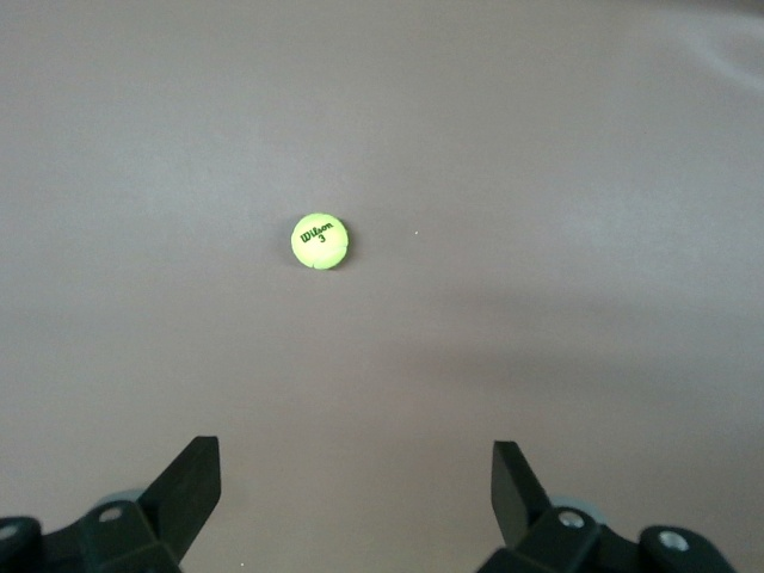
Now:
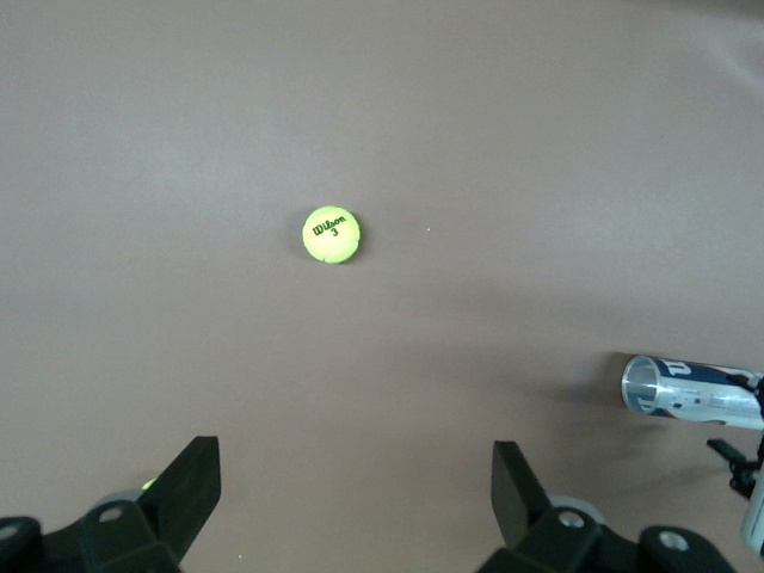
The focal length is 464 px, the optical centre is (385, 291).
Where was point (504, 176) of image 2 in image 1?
[489, 177]
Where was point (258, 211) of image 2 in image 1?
[248, 221]
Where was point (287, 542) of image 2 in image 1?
[288, 549]
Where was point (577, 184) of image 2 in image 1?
[562, 182]
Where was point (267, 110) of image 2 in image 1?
[254, 121]
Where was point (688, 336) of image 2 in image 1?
[681, 329]
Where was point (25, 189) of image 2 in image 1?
[20, 208]
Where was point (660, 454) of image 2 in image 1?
[659, 449]
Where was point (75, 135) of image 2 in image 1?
[67, 153]
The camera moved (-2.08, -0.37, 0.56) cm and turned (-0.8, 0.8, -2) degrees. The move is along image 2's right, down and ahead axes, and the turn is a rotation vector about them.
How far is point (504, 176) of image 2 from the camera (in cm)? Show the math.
Match in image 1: (489, 177)
Lens distortion: small
Corrected for the turn = (489, 177) rotated by (0.8, -0.8, 2) degrees = (487, 174)
Parallax in x = 487 - 504 = -17 px
Pixels from centre = 487 - 385 = 102 px
Depth = (focal length * move right - pixels from centre * move ahead) / parallax = (464 * (-2.08) - 102 * 0.56) / (-17) = (-965.12 - 57.12) / (-17) = -1022.24 / (-17) = 60.1 cm
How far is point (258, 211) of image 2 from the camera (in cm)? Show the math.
Match in image 1: (248, 221)
Lens distortion: small
Corrected for the turn = (248, 221) rotated by (0.8, -0.8, 2) degrees = (243, 209)
Parallax in x = 243 - 258 = -15 px
Pixels from centre = 243 - 385 = -142 px
Depth = (focal length * move right - pixels from centre * move ahead) / parallax = (464 * (-2.08) - (-142) * 0.56) / (-15) = (-965.12 - (-79.52)) / (-15) = -885.6 / (-15) = 59.0 cm
